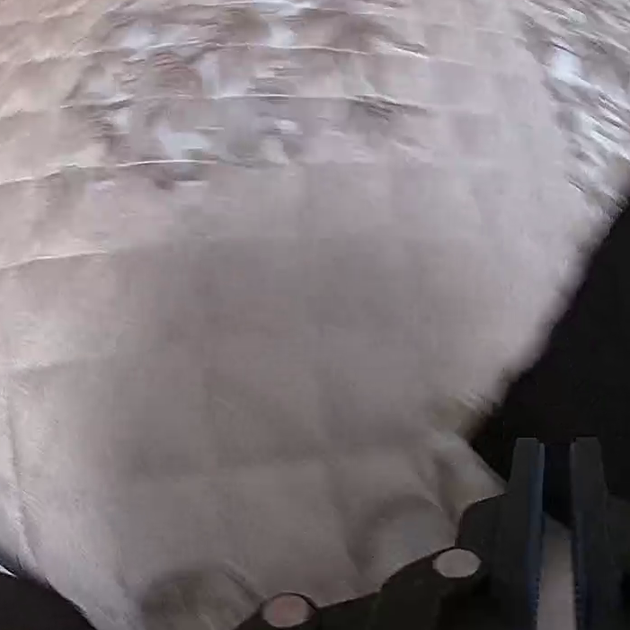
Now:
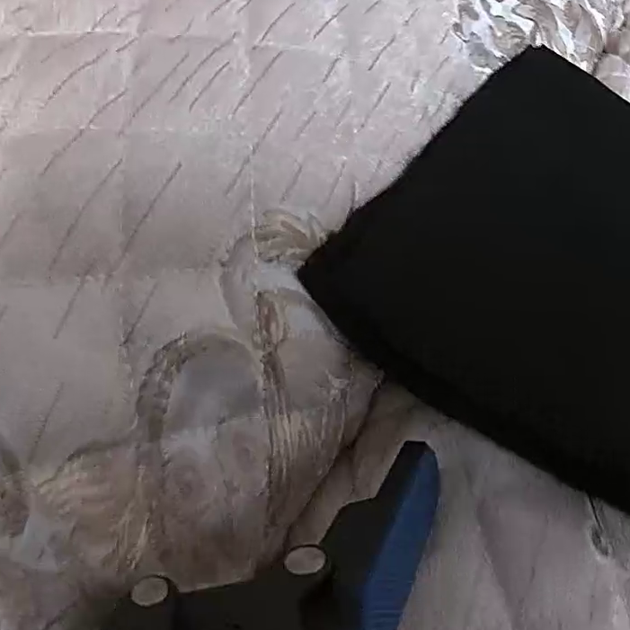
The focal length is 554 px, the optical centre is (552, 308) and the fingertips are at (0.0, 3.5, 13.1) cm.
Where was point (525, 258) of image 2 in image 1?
out of view
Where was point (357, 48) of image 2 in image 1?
[491, 227]
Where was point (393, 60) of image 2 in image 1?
[523, 231]
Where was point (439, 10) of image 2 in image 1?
[556, 162]
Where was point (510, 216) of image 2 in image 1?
out of view
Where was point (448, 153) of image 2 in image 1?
[581, 316]
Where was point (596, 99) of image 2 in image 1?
out of view
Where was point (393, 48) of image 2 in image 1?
[521, 217]
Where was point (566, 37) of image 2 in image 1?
out of view
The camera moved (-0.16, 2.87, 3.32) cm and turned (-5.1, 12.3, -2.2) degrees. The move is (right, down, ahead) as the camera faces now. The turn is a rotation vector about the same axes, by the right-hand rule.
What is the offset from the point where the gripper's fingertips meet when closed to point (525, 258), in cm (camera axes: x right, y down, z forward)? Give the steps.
Match in image 1: out of view, so can't triangulate
Estimated depth ≈ 14.5 cm
Right of the camera = (x - centre x) × depth / focal length = (525 - 552) × 14.5 / 554 = -0.7 cm
Down from the camera = (y - centre y) × depth / focal length = (258 - 308) × 14.5 / 554 = -1.3 cm
Offset = (right, down, depth) - fingertips = (-0.7, -1.3, 14.5) - (0.0, 3.5, 13.1) = (-0.7, -4.8, 1.4) cm
Would closing now pinch that exact spot? no
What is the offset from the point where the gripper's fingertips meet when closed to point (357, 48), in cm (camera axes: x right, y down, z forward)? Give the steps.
Match in image 1: (491, 227)
Lens distortion: too large to triangulate
Estimated depth ≈ 14.1 cm
Right of the camera ≈ -5.7 cm
Down from the camera ≈ -7.6 cm
Offset = (right, down, depth) - fingertips = (-5.7, -7.6, 14.1) - (0.0, 3.5, 13.1) = (-5.7, -11.1, 1.0) cm
Would closing now pinch that exact spot? no
